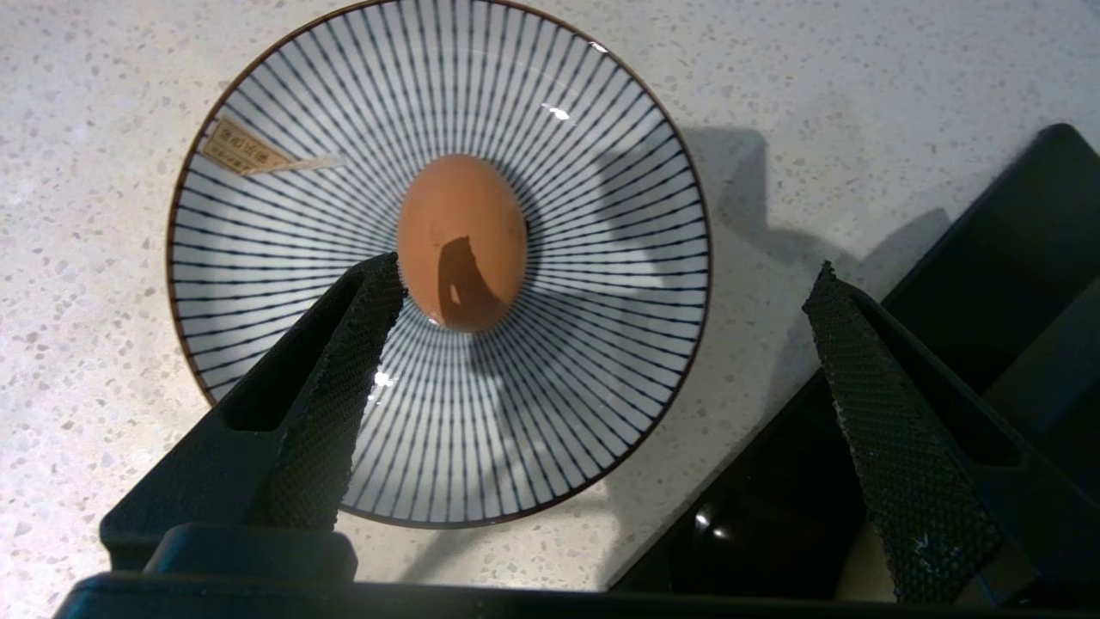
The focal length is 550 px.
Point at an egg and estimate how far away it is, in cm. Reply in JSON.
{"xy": [460, 224], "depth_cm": 16.2}
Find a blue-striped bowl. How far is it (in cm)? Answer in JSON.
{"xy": [517, 407], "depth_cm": 20.8}
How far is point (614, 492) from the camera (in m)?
0.215
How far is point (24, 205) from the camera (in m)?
0.193
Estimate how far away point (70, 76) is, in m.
0.195
